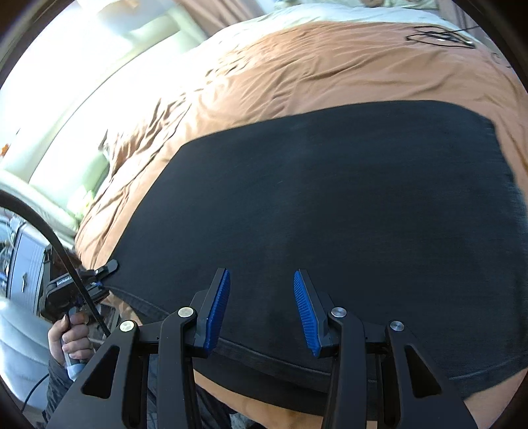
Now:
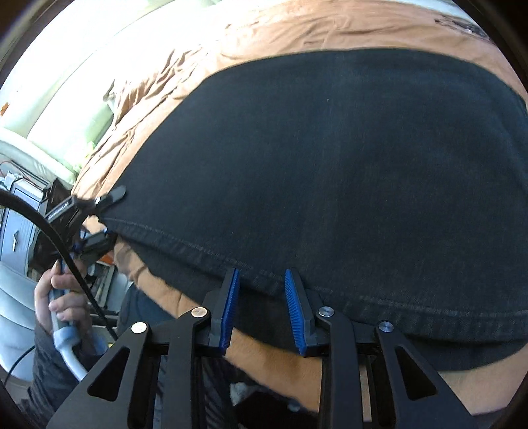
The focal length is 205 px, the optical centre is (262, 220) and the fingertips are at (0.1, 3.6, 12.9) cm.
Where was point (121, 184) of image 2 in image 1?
[117, 253]
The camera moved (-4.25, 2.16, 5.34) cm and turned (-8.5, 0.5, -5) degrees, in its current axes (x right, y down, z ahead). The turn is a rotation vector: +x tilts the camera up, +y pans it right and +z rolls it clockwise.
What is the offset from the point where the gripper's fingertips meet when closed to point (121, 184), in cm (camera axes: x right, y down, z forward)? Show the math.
In image 1: (117, 253)
Lens distortion: too large to triangulate
Depth ≈ 22.9 cm
Right of the camera ≈ -19.3 cm
Down from the camera ≈ -5.0 cm
From the fingertips = (right, down, depth) − fingertips = (-19.3, -5.0, 22.9) − (0.1, 3.6, 12.9) = (-19.4, -8.6, 10.0) cm
Would the fingertips close on that exact spot? no
